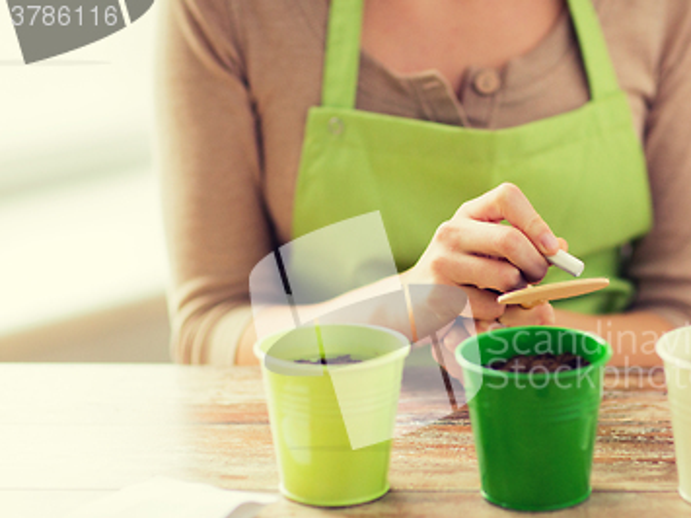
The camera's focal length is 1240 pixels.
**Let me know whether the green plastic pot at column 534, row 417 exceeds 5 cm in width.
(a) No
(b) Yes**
b

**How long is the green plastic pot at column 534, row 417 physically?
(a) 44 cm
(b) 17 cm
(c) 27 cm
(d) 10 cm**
d

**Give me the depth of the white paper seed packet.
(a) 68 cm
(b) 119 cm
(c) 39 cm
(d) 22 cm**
a

